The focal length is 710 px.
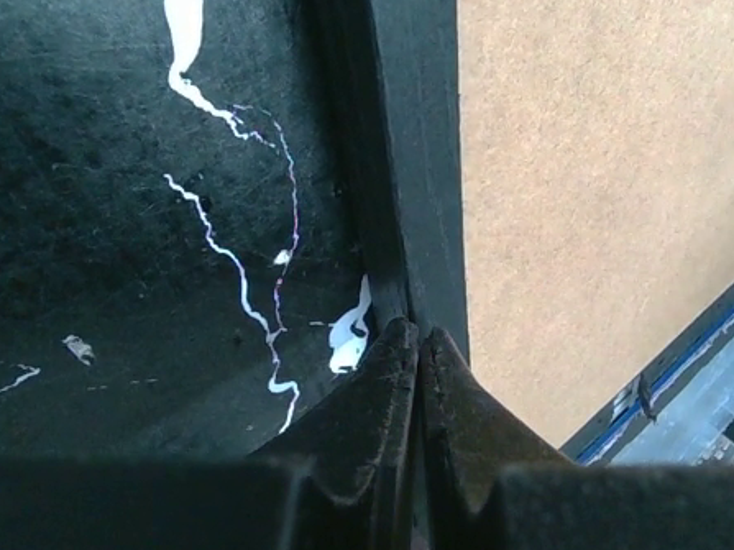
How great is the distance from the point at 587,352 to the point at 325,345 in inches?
5.44

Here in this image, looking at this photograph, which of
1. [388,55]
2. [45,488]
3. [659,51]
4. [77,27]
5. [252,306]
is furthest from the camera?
[659,51]

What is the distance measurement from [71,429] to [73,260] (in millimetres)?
35

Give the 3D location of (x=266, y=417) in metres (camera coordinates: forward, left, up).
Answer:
(0.160, 0.022, -0.031)

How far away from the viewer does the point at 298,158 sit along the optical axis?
120 millimetres

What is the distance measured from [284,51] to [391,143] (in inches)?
0.90

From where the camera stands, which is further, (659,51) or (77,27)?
(659,51)

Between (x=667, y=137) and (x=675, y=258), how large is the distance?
91 mm

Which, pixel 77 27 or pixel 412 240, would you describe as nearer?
pixel 77 27

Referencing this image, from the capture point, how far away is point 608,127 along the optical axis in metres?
0.174

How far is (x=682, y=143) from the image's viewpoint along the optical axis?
0.702 feet

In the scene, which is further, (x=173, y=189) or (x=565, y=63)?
(x=565, y=63)

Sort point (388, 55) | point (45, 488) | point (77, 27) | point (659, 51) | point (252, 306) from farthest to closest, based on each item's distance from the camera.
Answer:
point (659, 51) → point (252, 306) → point (388, 55) → point (77, 27) → point (45, 488)

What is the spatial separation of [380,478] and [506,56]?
0.285 ft

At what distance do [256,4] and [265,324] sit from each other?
0.209 feet

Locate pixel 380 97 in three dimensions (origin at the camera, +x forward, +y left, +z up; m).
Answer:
(0.110, -0.002, 0.028)

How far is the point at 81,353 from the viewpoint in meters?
0.116

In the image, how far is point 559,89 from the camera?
148 millimetres

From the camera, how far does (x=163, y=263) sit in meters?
0.115

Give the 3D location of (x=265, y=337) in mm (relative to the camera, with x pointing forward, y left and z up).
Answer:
(143, 20, -12)

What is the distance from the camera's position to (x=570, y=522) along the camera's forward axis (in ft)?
0.102

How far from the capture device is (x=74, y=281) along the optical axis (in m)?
0.107

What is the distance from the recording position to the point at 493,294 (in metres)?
0.182
